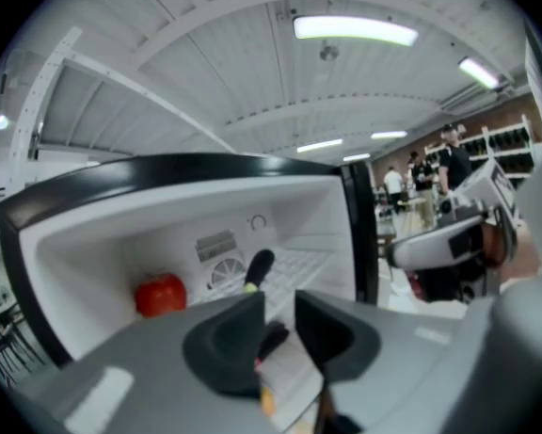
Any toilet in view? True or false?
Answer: False.
Where in the image can you see the red tomato? (Use "none" if it's out of view.)
Answer: (161, 294)
